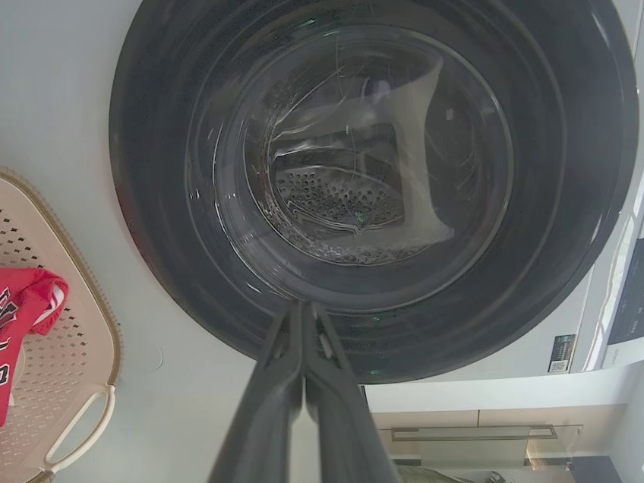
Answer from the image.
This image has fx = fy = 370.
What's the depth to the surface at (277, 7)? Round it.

12 inches

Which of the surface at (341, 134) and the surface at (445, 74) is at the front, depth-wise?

the surface at (445, 74)

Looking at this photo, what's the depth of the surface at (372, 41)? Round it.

13 inches

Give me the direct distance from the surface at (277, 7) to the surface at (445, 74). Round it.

6 inches

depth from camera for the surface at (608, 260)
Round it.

14 inches

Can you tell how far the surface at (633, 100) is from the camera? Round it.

11 inches

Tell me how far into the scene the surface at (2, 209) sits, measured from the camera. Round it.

13 inches

